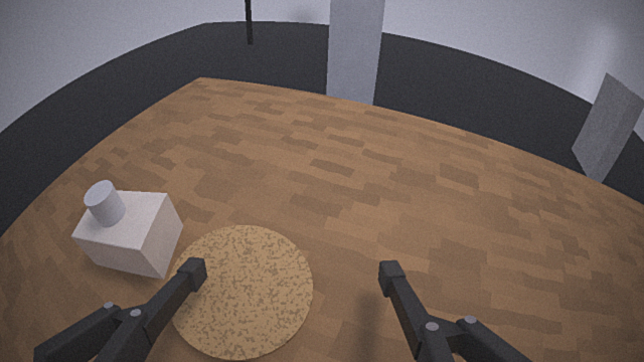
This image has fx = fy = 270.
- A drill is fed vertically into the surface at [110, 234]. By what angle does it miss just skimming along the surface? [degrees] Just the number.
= 90
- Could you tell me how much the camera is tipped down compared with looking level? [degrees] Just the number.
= 42
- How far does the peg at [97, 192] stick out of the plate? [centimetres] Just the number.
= 1.9
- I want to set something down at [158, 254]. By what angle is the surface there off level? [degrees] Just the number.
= 90
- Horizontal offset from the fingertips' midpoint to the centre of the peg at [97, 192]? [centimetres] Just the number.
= 11.6
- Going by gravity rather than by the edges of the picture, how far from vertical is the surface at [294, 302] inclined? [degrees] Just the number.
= 90
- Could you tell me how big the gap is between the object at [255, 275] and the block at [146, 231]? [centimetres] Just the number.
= 0.6
